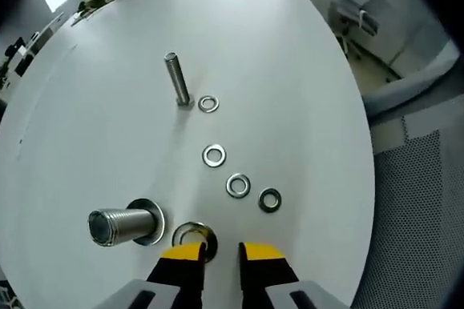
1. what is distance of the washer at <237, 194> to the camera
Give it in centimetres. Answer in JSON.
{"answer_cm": 13.2}
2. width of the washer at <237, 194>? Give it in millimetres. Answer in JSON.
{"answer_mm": 19}
